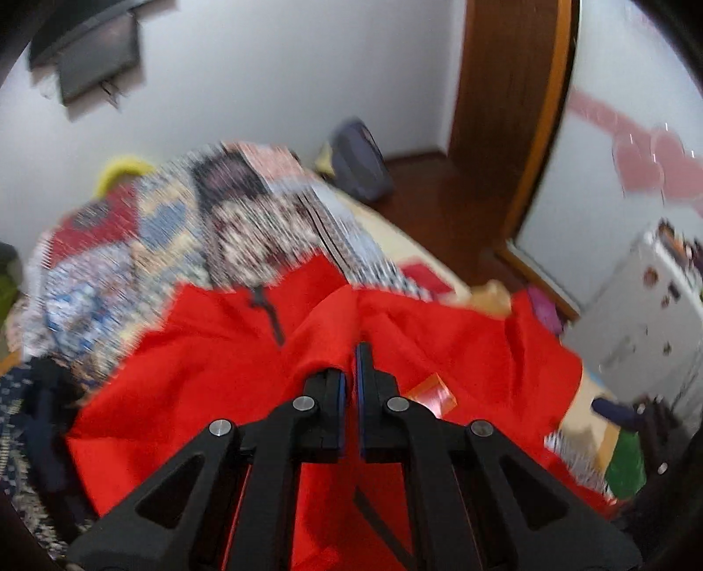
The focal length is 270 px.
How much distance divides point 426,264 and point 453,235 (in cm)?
90.4

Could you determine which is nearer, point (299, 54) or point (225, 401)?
point (225, 401)

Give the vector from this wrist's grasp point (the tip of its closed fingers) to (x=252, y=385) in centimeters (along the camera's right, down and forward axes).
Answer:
(-9.5, 6.3, 10.2)

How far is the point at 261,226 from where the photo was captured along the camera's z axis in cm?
41.5

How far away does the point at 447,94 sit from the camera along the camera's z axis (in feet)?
4.93

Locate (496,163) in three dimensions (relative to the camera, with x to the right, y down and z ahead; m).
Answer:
(0.958, -0.797, 1.480)

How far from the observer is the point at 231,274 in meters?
0.36

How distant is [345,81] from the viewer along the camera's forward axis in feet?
3.77

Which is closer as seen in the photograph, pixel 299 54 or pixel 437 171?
pixel 299 54

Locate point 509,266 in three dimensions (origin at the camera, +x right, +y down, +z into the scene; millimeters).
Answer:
(719, -77, 1083)

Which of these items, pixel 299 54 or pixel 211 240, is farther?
pixel 299 54

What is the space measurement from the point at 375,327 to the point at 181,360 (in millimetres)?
207

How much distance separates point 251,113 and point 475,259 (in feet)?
4.10

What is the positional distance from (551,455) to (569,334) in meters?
0.67

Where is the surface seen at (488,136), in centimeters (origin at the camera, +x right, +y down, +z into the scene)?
(89.9, -96.9, 143.1)

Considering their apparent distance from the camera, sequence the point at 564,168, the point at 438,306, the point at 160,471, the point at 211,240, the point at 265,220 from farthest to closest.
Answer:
the point at 564,168
the point at 265,220
the point at 211,240
the point at 438,306
the point at 160,471

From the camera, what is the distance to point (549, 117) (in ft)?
1.97

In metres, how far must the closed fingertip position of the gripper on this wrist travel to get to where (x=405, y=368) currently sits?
0.15

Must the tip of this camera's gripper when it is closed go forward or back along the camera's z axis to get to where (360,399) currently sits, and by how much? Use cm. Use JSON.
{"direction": "back", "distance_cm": 4.6}

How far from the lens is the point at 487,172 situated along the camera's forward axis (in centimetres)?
158.6

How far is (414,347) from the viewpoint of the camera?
10.81 inches

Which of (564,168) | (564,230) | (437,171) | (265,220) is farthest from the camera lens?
(437,171)

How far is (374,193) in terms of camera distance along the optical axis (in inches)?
51.75

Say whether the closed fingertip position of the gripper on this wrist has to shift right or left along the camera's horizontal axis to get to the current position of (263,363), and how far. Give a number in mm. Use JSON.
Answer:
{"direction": "left", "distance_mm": 87}

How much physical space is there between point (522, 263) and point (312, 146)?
1.22 metres

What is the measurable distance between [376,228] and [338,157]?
97.8 cm

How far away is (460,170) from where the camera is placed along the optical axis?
5.775ft
